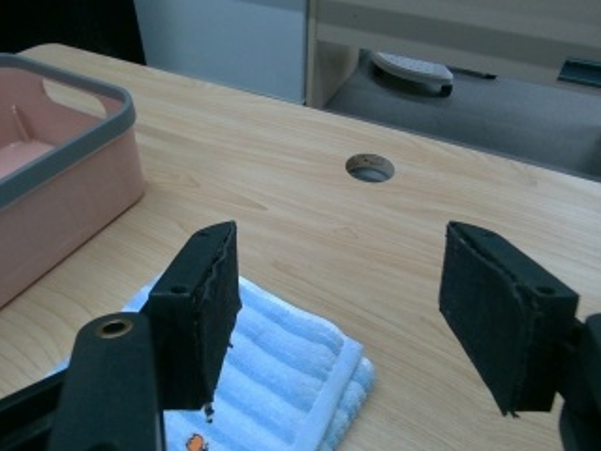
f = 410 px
**Question:** How far away from the viewer does the towel at column 284, row 367 sit?
**Answer:** Approximately 24.0 cm.

**Question:** Which one is farther, camera-wise: the point at column 568, row 301 or the point at column 414, row 388?
**Answer:** The point at column 414, row 388.

**Question:** Could you figure out which of the point at column 483, row 433 and the point at column 538, row 226 is farther away?
**Answer:** The point at column 538, row 226.

**Question:** So how far away from us is the point at column 203, row 271 in this picture?
**Answer:** Approximately 7.7 cm.

**Question:** The point at column 423, row 337 and the point at column 248, row 113: which one is nearer to the camera?
**Answer:** The point at column 423, row 337.

**Question:** Estimate the distance that separates the point at column 538, row 226 and the towel at column 284, row 367.
**Answer:** Approximately 25.9 cm.

